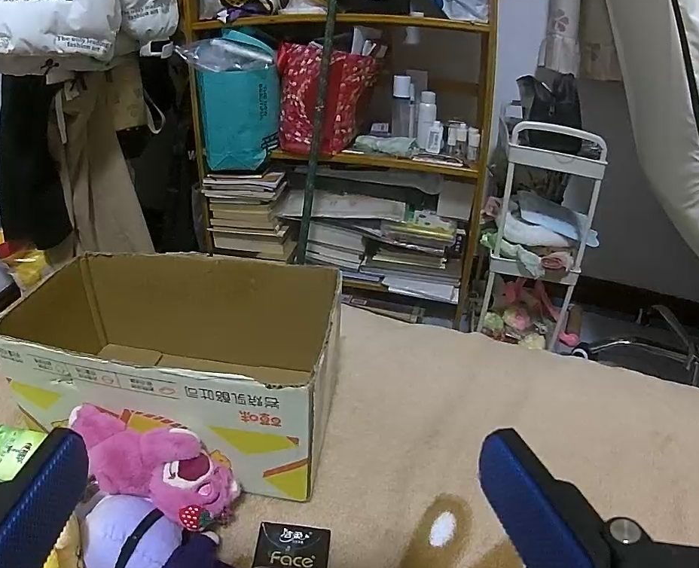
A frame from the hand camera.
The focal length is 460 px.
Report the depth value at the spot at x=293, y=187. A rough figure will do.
112cm
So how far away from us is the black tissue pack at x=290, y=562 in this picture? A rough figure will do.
25cm
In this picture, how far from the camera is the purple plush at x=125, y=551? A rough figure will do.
21cm
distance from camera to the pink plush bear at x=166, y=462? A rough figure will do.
26cm
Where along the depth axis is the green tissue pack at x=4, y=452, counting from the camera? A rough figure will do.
26cm
